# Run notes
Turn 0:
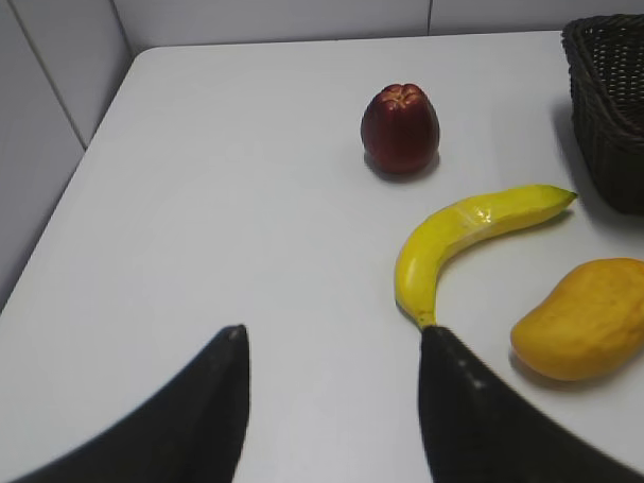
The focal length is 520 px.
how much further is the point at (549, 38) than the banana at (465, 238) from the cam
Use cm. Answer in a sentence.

The difference in camera distance, the point at (549, 38) minus the banana at (465, 238), is 28.4 cm.

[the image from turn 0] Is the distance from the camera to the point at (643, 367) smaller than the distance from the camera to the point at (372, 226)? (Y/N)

Y

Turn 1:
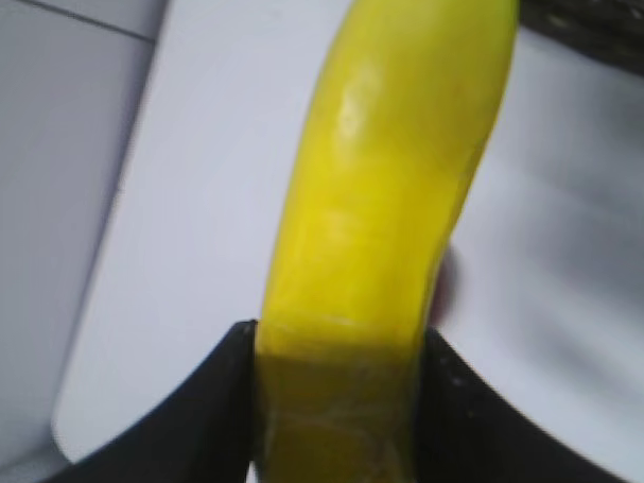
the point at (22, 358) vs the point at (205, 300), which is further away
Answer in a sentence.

Between the point at (22, 358) and the point at (205, 300), the more distant from the lens is the point at (22, 358).

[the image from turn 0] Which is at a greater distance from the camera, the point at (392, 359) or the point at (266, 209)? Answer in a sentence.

In terms of distance to the camera, between the point at (392, 359) and the point at (266, 209) the larger belongs to the point at (266, 209).

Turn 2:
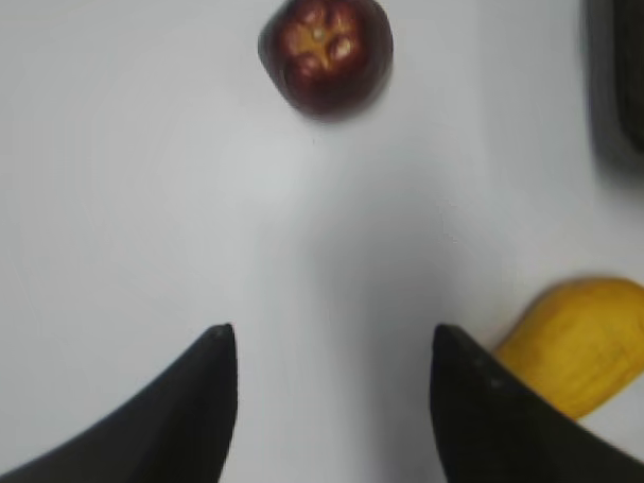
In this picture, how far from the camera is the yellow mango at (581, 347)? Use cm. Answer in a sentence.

Looking through the camera, the yellow mango at (581, 347) is about 24.8 cm away.

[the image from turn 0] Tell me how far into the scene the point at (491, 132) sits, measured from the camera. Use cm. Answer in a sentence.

The camera sees the point at (491, 132) at a depth of 57.4 cm.

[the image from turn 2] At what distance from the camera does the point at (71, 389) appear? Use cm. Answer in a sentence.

The point at (71, 389) appears at a camera distance of 31.8 cm.

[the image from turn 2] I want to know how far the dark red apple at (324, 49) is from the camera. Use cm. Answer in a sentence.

The photo places the dark red apple at (324, 49) at a depth of 23.6 cm.

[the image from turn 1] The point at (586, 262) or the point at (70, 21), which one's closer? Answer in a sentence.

The point at (70, 21) and the point at (586, 262) differ in depth, and the closer of them is the point at (586, 262).

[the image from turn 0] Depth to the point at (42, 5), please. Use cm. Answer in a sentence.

Seen from the camera, the point at (42, 5) lies at a depth of 51.3 cm.

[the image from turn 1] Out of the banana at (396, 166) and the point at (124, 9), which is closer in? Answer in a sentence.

Weighing the banana at (396, 166) against the point at (124, 9) for camera distance, the nearer is the banana at (396, 166).

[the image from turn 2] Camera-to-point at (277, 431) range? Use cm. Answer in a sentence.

The range from the camera to the point at (277, 431) is 31.2 cm.

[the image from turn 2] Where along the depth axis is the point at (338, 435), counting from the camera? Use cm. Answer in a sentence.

The range from the camera to the point at (338, 435) is 31.1 cm.

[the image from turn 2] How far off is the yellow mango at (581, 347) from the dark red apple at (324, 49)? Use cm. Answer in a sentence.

The actual distance between the dark red apple at (324, 49) and the yellow mango at (581, 347) is close to 18.4 cm.

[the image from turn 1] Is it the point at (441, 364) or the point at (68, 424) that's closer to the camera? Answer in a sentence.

The nearer to the camera, of the point at (441, 364) and the point at (68, 424), is the point at (441, 364).

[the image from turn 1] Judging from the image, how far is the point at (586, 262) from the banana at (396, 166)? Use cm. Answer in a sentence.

The point at (586, 262) and the banana at (396, 166) are 26.3 cm apart.

